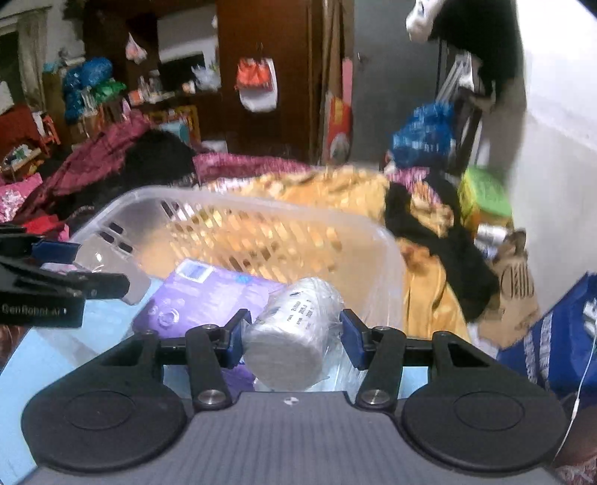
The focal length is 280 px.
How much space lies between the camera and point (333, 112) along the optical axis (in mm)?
2105

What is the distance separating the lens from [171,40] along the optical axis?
2168mm

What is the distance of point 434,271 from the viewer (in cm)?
68.6

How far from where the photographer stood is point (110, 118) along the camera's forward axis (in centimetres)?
211.2

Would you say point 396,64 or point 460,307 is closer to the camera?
point 460,307

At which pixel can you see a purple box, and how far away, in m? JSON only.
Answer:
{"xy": [209, 298], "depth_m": 0.224}

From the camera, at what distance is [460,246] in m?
0.762

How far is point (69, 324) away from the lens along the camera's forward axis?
10.9 centimetres

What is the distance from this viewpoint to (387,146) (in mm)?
2274

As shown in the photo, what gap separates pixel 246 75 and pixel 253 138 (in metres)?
0.564

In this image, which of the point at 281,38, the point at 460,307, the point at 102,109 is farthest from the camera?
the point at 102,109

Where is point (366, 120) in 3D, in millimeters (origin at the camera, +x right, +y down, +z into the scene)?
(614, -1115, 2182)

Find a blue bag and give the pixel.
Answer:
[552,335]

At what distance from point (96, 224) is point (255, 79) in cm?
208.9

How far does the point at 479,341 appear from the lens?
583 mm

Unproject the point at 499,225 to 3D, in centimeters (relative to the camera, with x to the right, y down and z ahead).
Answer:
(69.4, -7.9, 76.2)

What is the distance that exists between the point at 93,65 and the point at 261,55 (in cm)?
177.7

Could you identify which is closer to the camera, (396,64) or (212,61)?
(396,64)

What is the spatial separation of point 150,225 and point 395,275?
0.826 feet

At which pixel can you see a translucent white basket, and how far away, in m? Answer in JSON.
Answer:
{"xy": [231, 203], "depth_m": 0.251}
